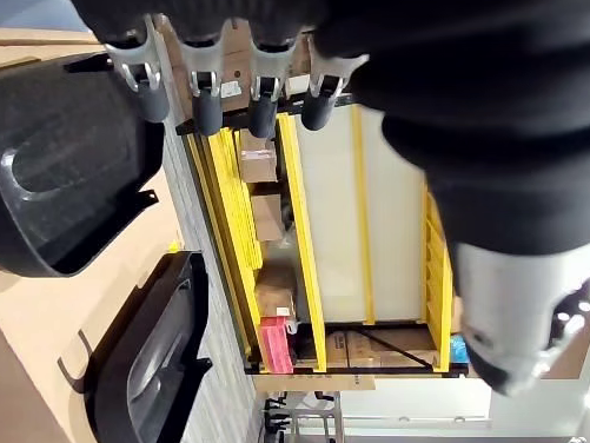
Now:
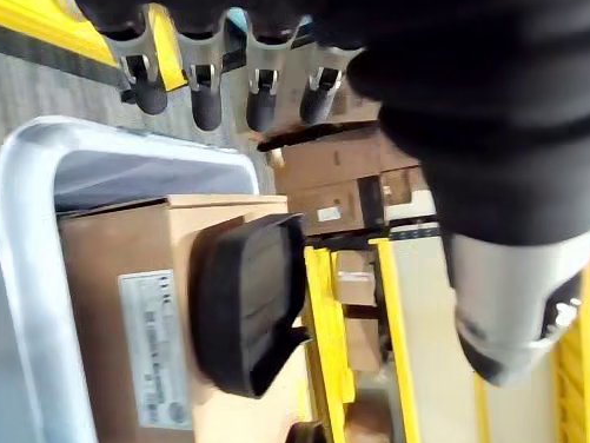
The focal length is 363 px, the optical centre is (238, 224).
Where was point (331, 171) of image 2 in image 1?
[230, 37]
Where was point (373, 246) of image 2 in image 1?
[274, 122]
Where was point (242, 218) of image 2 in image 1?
[22, 57]
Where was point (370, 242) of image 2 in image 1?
[271, 117]
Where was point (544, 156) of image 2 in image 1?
on the gripper
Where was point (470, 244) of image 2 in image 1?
on the gripper
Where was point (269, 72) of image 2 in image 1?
moved
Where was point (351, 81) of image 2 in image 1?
on the gripper
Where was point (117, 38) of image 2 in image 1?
on the gripper
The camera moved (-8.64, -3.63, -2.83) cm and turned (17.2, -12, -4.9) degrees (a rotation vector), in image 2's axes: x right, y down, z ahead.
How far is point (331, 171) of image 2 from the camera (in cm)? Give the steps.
Same point in image 1: (230, 37)
Lens distortion: small
With the camera's turn undone = (230, 37) rotated by (-17.2, 12, 4.9) degrees = (315, 161)
Disparity in x = 315 - 331 = -16 px
Pixels from centre = 315 - 238 = 77 px
Depth = (focal length * move right - pixels from centre * move ahead) / disparity = (363 * (-8.64) - 77 * (-2.83)) / (-16) = (-3136.32 - (-217.91)) / (-16) = -2918.41 / (-16) = 182.4 cm
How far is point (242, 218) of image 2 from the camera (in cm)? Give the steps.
Same point in image 1: (22, 57)
Lens distortion: small
With the camera's turn undone = (22, 57) rotated by (-17.2, 12, 4.9) degrees = (136, 173)
Disparity in x = 136 - 242 = -106 px
Pixels from centre = 136 - 238 = -102 px
Depth = (focal length * move right - pixels from centre * move ahead) / disparity = (363 * (-8.64) - (-102) * (-2.83)) / (-106) = (-3136.32 - 288.66) / (-106) = -3424.98 / (-106) = 32.3 cm
